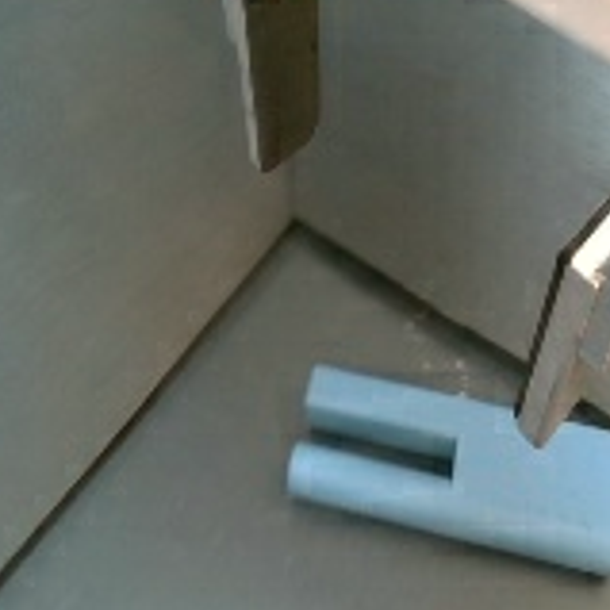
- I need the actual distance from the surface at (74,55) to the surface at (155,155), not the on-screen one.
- Roughly 5.0 centimeters.
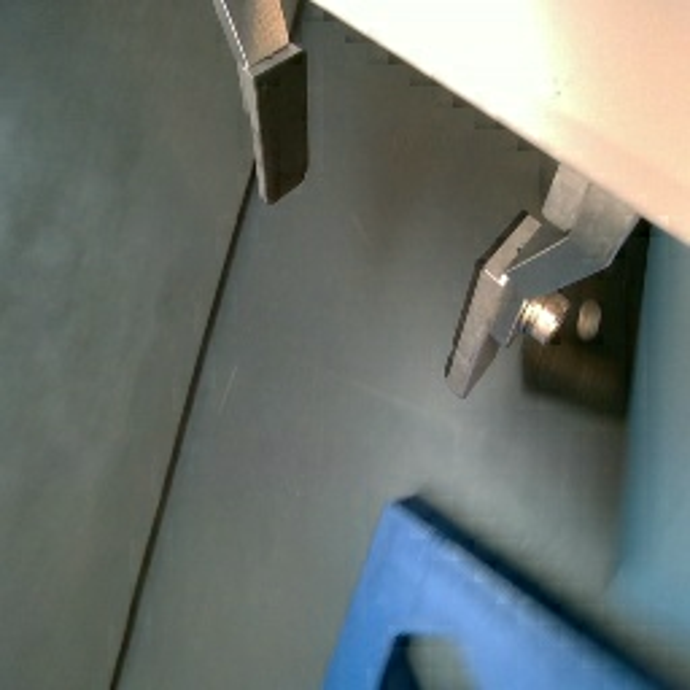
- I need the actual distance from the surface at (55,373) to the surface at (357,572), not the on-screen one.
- Roughly 21.2 centimeters.
